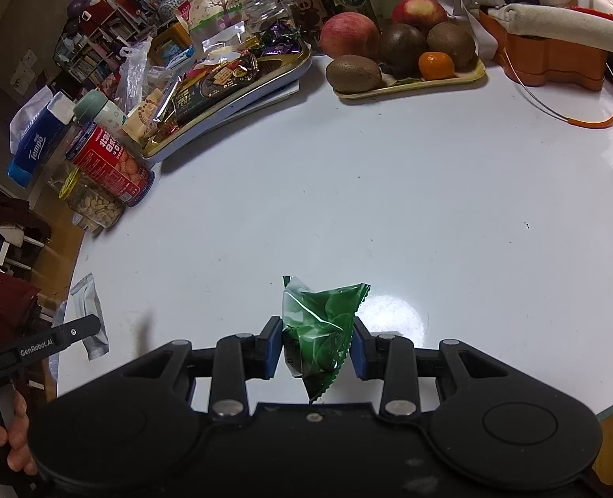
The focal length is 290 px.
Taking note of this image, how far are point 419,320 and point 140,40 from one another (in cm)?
279.2

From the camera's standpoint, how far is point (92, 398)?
0.05 metres

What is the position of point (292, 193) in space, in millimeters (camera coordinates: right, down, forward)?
(-14, -55, 290)

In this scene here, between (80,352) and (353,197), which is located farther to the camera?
(80,352)

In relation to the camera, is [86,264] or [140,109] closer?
[140,109]

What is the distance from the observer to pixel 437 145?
0.24m

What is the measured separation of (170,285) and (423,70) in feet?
1.22

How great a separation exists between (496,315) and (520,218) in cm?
8.0

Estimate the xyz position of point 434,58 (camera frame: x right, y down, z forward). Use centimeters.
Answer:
(13.6, -20.6, 24.8)

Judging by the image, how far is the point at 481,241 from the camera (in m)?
0.19

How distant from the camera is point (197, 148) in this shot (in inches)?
16.55

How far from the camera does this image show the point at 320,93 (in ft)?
1.16

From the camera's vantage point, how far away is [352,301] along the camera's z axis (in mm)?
130

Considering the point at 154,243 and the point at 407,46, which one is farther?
the point at 154,243

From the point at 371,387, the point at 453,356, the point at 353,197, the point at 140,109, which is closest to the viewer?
the point at 453,356

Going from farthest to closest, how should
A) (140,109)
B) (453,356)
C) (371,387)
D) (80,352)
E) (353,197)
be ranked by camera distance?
(140,109) → (80,352) → (353,197) → (371,387) → (453,356)

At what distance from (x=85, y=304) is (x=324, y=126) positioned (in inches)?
12.58

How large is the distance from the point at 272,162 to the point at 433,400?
0.924 ft

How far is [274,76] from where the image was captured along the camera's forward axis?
0.33 m

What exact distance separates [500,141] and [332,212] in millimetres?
175

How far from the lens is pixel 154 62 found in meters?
1.60

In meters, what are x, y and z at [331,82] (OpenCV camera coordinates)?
(0.028, -0.192, 0.300)

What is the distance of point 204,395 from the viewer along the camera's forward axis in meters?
0.21
